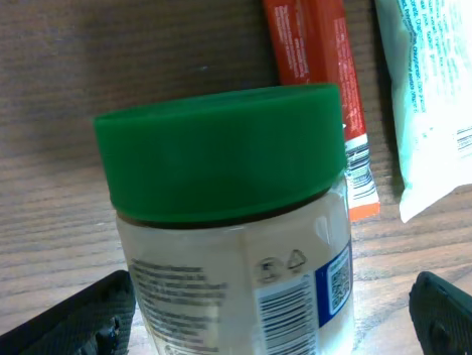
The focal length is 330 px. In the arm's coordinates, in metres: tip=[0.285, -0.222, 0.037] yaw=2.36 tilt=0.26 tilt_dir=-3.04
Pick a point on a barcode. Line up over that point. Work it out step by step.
Barcode: at (286, 300)
Where the gripper would land: (266, 290)
Error right in the image ≈ 0.001 m
Error up in the image ≈ 0.012 m, after correcting for the viewing angle (in raw pixels, the point is below the landing spot)
Image right, in the arm's axes = (cos(yaw), sin(yaw)) = (cos(2.36), sin(2.36)) = (-0.710, 0.704)
Image up, in the arm's axes = (-sin(yaw), cos(yaw)) = (-0.704, -0.710)
Move = error right × image right + error up × image up = 0.001 × (-0.710, 0.704) + 0.012 × (-0.704, -0.710) = (-0.009, -0.008) m
Goal = tip + move = (0.285, -0.222) + (-0.009, -0.008) = (0.276, -0.230) m
Distance to move = √((-0.009)² + (-0.008)²) = 0.012 m
Lined up already (within 0.02 m)? 0.012 < 0.02, so yes
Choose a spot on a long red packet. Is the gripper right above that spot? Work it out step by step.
Long red packet: at (306, 15)
Where the gripper would land: (266, 290)
Error right in the image ≈ 0.017 m
Error up in the image ≈ 0.079 m
Image right, in the arm's axes = (cos(yaw), sin(yaw)) = (cos(2.36), sin(2.36)) = (-0.710, 0.704)
Image up, in the arm's axes = (-sin(yaw), cos(yaw)) = (-0.704, -0.710)
Move = error right × image right + error up × image up = 0.017 × (-0.710, 0.704) + 0.079 × (-0.704, -0.710) = (-0.068, -0.044) m
Goal = tip + move = (0.285, -0.222) + (-0.068, -0.044) = (0.217, -0.266) m
Distance to move = √((-0.068)² + (-0.044)²) = 0.081 m
Lined up (within 0.02 m)? 0.081 ≥ 0.02, so no
